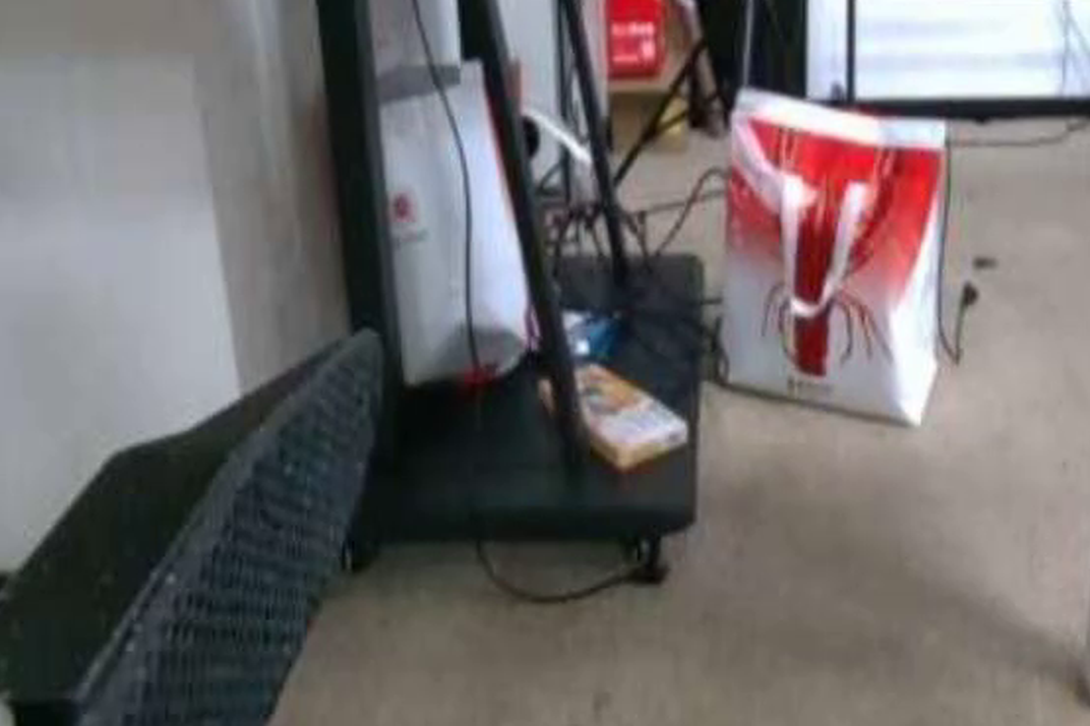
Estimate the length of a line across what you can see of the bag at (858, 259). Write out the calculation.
True size ≈ 28.1 cm
Edge pixels: (727, 254), (939, 263)
Size in pixels = √((939 - 727)² + (263 - 254)²) = 212 px
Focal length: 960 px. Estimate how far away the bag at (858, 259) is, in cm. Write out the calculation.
Depth = focal length · true size / size in pixels = 960 · 28.1 / 212 = 127.2 cm
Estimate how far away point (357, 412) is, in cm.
10.3
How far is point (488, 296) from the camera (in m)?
1.091
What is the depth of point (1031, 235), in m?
1.919
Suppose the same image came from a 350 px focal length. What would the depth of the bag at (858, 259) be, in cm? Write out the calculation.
Depth = focal length · true size / size in pixels = 350 · 28.1 / 212 = 46.4 cm
